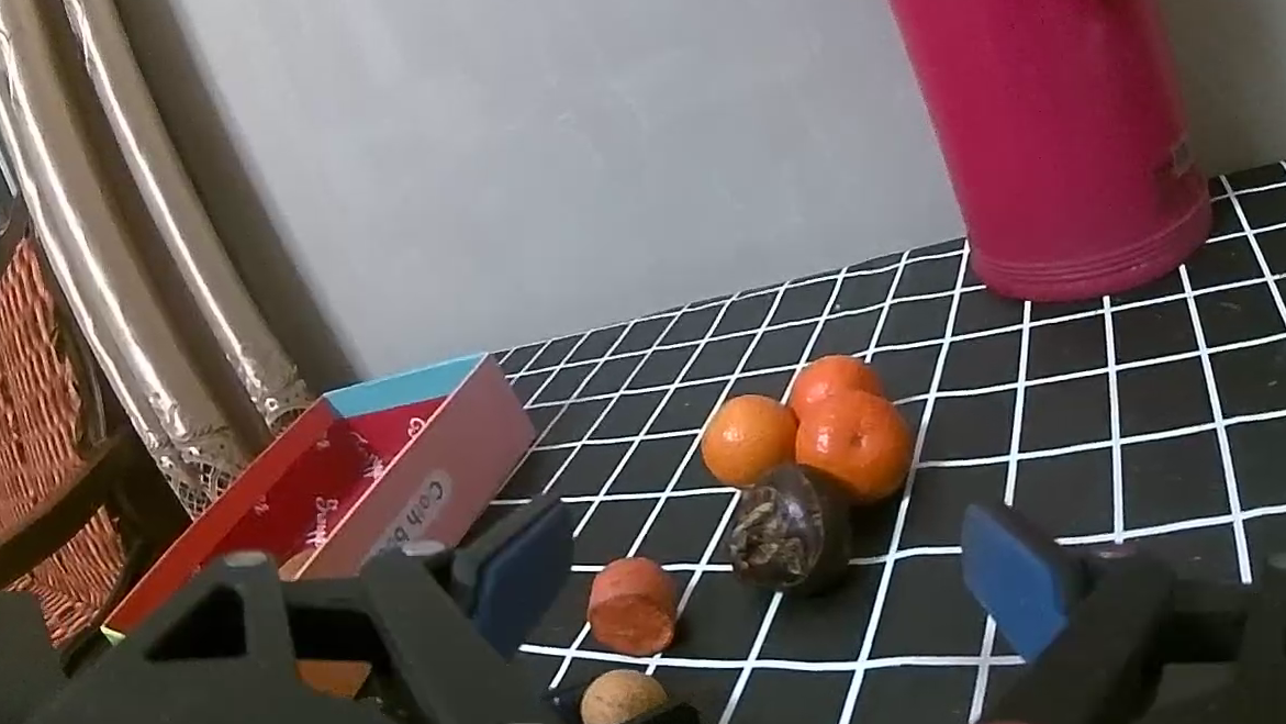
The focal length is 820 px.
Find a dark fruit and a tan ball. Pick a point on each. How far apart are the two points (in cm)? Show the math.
Dark fruit: pixel (791, 528), depth: about 26.3 cm
Tan ball: pixel (624, 699), depth: about 21.5 cm
Difference across the image: about 6.4 cm
Depth difference = 26.3 - 21.5 = 4.8 cm
Total distance = sqrt(difference across the image^2 + depth difference^2) = sqrt(6.4^2 + 4.8^2) = 8.0 cm
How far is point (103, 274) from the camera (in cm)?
60.5
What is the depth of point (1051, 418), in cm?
29.9
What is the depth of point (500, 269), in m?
0.645
